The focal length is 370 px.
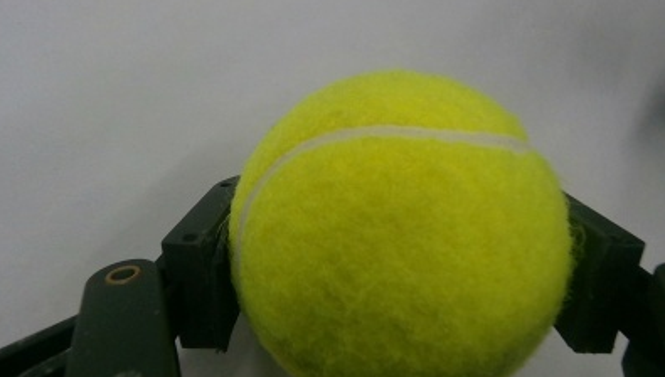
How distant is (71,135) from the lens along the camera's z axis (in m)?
0.11

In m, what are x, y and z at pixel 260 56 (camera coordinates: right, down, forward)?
(-0.027, -0.049, 0.138)

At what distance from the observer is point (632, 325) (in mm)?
68

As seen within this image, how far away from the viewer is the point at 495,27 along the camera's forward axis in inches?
6.68

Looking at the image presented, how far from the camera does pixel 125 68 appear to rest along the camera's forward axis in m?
0.13

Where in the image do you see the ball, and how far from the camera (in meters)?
(401,236), 0.041 meters

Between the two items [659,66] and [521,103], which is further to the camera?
[659,66]

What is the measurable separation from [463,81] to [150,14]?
125 millimetres

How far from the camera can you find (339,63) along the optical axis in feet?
0.47

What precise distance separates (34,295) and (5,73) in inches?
2.89

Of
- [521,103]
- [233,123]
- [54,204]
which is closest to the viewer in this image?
[54,204]

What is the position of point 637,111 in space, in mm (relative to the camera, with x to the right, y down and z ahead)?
(139, -35, 162)

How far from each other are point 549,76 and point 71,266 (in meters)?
0.19

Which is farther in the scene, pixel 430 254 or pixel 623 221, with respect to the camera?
pixel 623 221

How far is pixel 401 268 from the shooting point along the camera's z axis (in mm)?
41

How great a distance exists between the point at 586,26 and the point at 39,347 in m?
0.24

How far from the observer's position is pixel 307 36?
0.15 metres

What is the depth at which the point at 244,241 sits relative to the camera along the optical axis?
0.05 m
